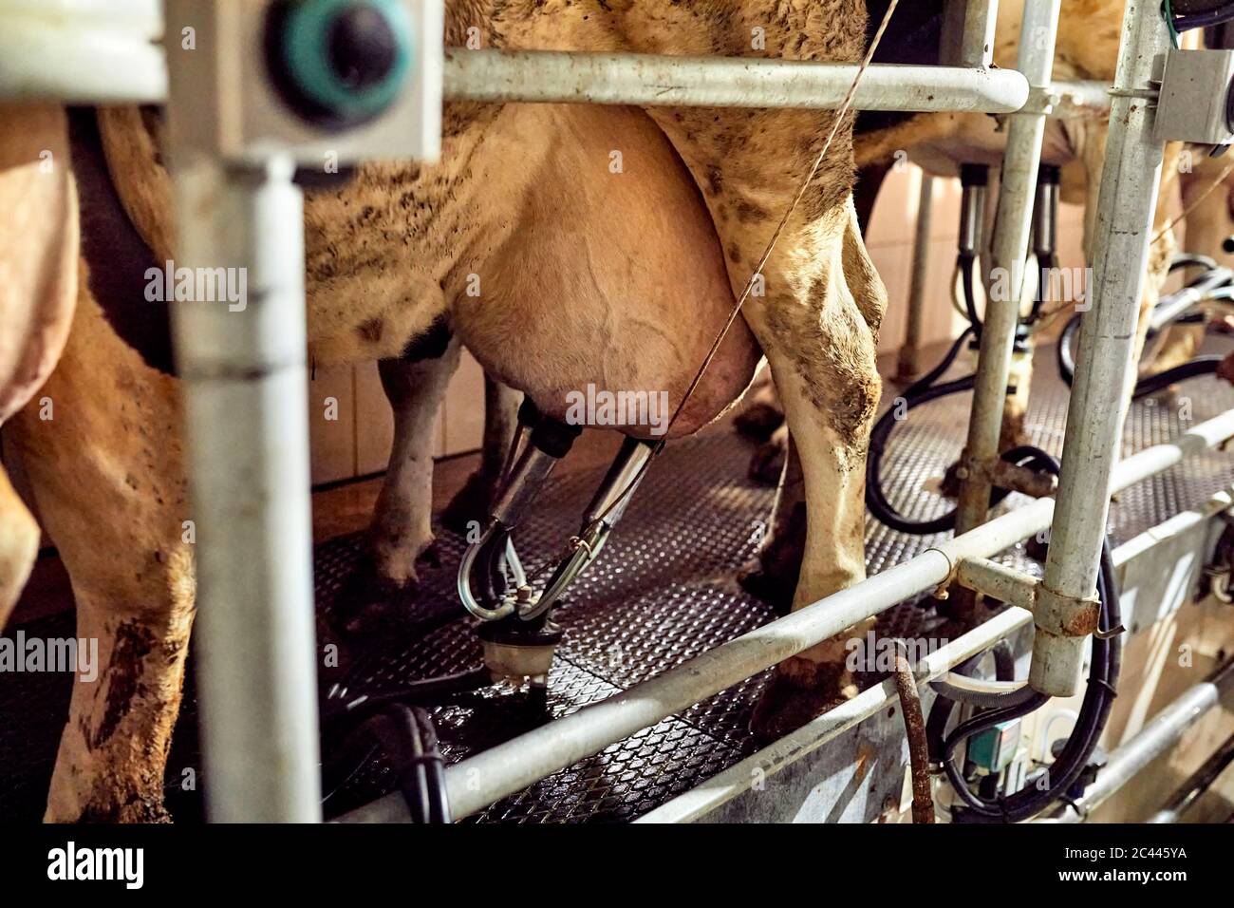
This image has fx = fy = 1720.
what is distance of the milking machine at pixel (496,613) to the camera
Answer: 162.7cm.
